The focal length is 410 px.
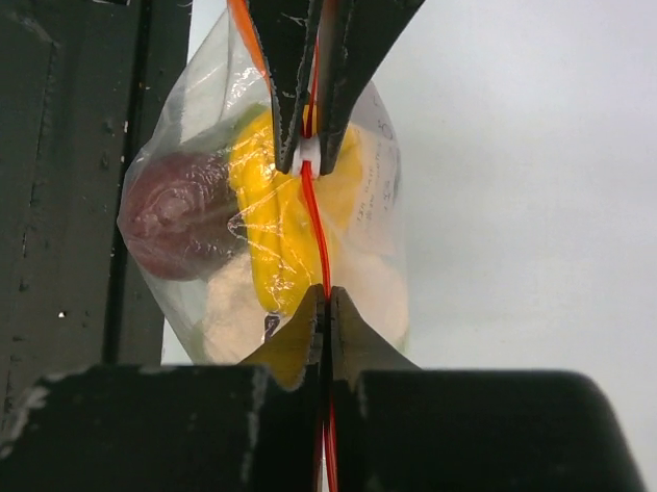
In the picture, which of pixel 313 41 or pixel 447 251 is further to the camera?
pixel 447 251

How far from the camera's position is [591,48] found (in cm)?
47.0

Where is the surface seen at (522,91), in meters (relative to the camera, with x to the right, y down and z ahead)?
(0.208, -0.167, 0.438)

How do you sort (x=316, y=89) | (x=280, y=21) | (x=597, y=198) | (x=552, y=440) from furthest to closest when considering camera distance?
(x=597, y=198) > (x=316, y=89) > (x=280, y=21) > (x=552, y=440)

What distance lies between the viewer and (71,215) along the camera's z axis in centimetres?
31.8

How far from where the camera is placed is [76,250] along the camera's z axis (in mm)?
316

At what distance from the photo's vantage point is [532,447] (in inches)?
1.26

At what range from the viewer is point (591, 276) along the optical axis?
43.2 centimetres

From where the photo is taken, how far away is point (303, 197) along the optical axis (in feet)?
0.525

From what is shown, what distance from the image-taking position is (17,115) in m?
0.315

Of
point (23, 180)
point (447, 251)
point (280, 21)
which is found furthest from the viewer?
point (447, 251)

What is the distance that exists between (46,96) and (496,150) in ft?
1.333

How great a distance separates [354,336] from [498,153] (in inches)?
15.06

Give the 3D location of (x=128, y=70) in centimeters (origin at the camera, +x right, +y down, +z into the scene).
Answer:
(-16.5, -14.6, 34.0)

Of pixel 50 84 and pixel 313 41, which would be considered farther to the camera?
pixel 50 84

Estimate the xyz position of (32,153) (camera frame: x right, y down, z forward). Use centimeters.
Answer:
(-22.7, -7.1, 31.5)

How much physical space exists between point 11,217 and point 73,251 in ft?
0.159

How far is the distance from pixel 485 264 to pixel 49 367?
0.381 meters

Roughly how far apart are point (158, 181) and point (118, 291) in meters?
0.182

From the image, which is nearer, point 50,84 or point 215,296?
point 215,296

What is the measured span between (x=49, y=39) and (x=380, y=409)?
0.410m

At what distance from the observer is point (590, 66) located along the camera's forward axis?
466 mm

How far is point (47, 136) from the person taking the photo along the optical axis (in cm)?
31.9
